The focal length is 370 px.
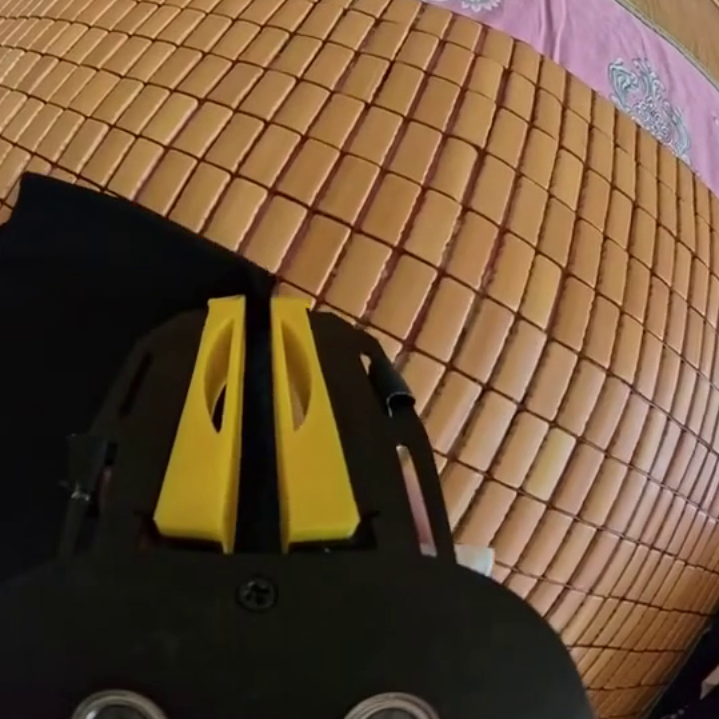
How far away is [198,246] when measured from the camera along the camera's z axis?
15.8 cm

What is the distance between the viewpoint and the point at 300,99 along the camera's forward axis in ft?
0.576

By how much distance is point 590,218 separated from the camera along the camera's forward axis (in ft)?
0.663

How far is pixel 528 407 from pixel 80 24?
397mm

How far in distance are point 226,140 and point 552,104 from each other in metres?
0.216

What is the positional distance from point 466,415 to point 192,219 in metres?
0.166

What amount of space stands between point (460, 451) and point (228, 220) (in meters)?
0.161

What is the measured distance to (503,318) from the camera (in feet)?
0.620

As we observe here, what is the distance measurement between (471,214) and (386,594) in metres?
0.183

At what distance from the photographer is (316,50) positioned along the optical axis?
0.178m

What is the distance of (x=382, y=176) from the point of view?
0.180 m

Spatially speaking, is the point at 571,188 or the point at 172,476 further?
the point at 571,188

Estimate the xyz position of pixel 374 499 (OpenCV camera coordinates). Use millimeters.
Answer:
(4, 26, 69)

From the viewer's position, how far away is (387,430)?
0.081m

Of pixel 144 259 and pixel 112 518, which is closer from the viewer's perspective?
pixel 112 518

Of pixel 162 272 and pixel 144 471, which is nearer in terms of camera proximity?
pixel 144 471

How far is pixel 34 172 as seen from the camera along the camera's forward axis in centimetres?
13.7

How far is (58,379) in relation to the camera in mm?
146

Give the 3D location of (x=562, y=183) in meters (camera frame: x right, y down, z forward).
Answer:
(0.130, -0.099, 0.200)

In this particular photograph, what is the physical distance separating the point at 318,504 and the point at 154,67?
0.255 meters

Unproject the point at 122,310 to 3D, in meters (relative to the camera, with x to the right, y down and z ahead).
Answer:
(-0.113, -0.021, 0.152)
